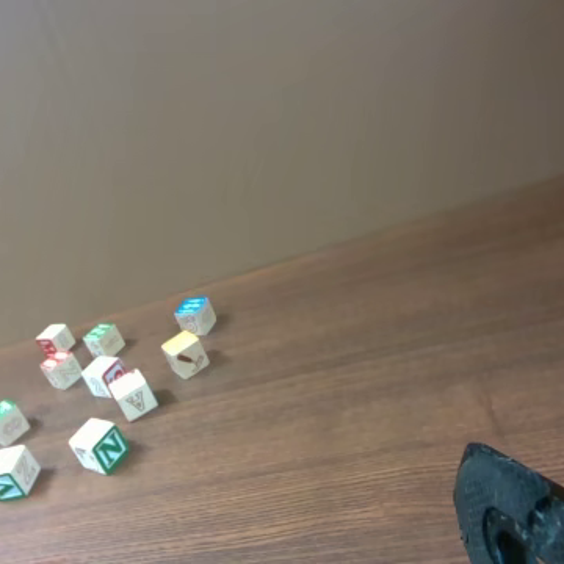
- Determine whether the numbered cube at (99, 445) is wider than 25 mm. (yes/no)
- Yes.
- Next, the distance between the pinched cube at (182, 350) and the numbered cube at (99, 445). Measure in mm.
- Approximately 114 mm.
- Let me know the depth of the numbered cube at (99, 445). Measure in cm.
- Approximately 40.2 cm.
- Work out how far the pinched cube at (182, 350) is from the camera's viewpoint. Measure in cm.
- Approximately 47.1 cm.
